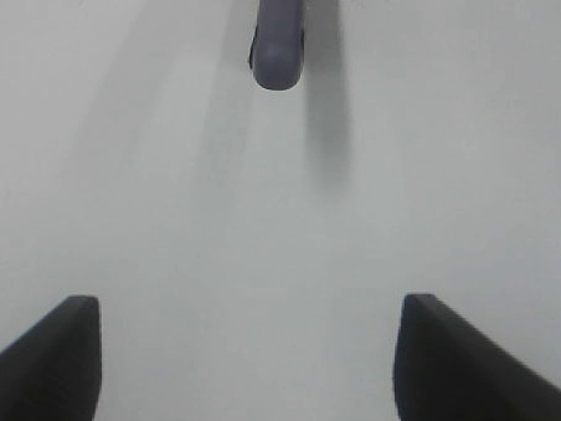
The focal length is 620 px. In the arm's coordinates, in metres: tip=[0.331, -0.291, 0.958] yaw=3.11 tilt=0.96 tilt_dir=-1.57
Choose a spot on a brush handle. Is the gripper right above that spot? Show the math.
Brush handle: at (282, 1)
Where the gripper would land: below the picture
Gap right in the picture ≈ 0.019 m
Gap up in the picture ≈ 0.236 m
Picture right, in the arm's axes = (cos(yaw), sin(yaw)) = (cos(3.11), sin(3.11)) = (-1.000, 0.032)
Picture up, in the arm's axes = (-sin(yaw), cos(yaw)) = (-0.032, -1.000)
Move = gap right × picture right + gap up × picture up = 0.019 × (-1.000, 0.032) + 0.236 × (-0.032, -1.000) = (-0.027, -0.235) m
Goal = tip + move = (0.331, -0.291) + (-0.027, -0.235) = (0.304, -0.526) m
Distance to move = √((-0.027)² + (-0.235)²) = 0.237 m
Lined up (within 0.02 m)? 0.237 ≥ 0.02, so no
